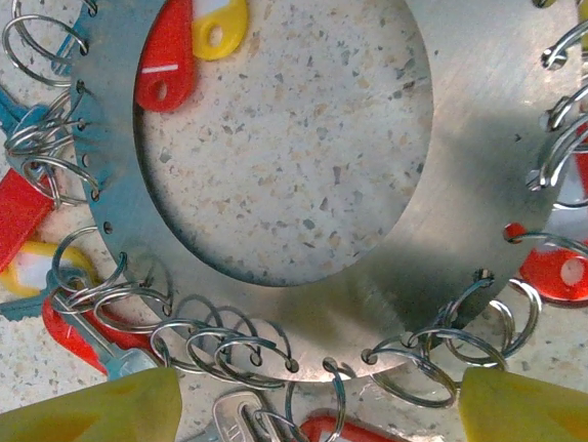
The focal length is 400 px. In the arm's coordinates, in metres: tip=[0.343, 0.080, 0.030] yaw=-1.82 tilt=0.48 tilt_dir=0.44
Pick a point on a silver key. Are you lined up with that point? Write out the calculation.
Silver key: at (236, 435)
Going straight down, the gripper lands at: (337, 361)
Gap right in the image ~ -0.036 m
Gap up in the image ~ -0.031 m
Image right, in the arm's axes = (cos(yaw), sin(yaw)) = (cos(-1.82), sin(-1.82)) = (-0.247, -0.969)
Image up, in the arm's axes = (-sin(yaw), cos(yaw)) = (0.969, -0.247)
Move = gap right * image right + gap up * image up = -0.036 * (-0.247, -0.969) + (-0.031) * (0.969, -0.247) = (-0.021, 0.043) m
Target = tip + move = (0.343, 0.080) + (-0.021, 0.043) = (0.322, 0.123) m
Distance to move = sqrt((-0.021)**2 + 0.043**2) = 0.048 m
Lined up (within 0.02 m)? 0.048 >= 0.02, so no
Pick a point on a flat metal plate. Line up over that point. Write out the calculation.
Flat metal plate: at (465, 192)
Going straight down, the gripper lands at: (337, 361)
Gap right in the image ~ 0.031 m
Gap up in the image ~ 0.045 m
Image right, in the arm's axes = (cos(yaw), sin(yaw)) = (cos(-1.82), sin(-1.82)) = (-0.247, -0.969)
Image up, in the arm's axes = (-sin(yaw), cos(yaw)) = (0.969, -0.247)
Move = gap right * image right + gap up * image up = 0.031 * (-0.247, -0.969) + 0.045 * (0.969, -0.247) = (0.036, -0.041) m
Target = tip + move = (0.343, 0.080) + (0.036, -0.041) = (0.379, 0.039) m
Distance to move = sqrt(0.036**2 + (-0.041)**2) = 0.055 m
Already lined up (within 0.02 m)? 0.055 >= 0.02, so no
